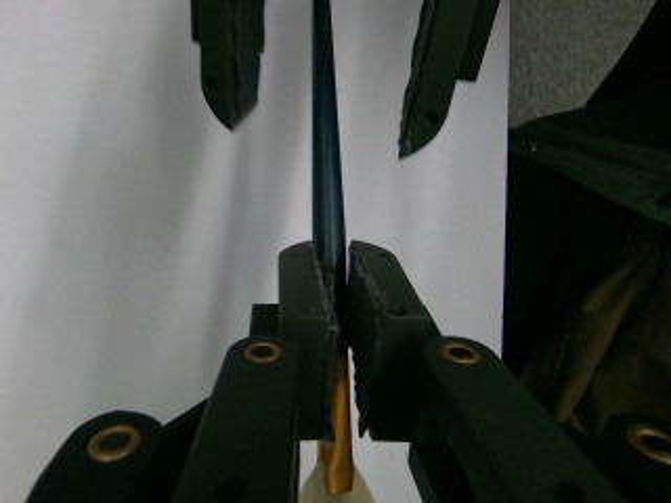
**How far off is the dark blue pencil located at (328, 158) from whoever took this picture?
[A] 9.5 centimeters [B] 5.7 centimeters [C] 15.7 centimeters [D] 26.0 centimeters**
A

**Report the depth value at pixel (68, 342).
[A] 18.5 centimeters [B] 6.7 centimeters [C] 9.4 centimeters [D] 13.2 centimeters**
A

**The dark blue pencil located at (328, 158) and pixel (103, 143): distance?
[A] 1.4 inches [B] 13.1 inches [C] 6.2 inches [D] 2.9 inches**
C

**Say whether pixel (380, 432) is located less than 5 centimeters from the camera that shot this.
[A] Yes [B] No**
B

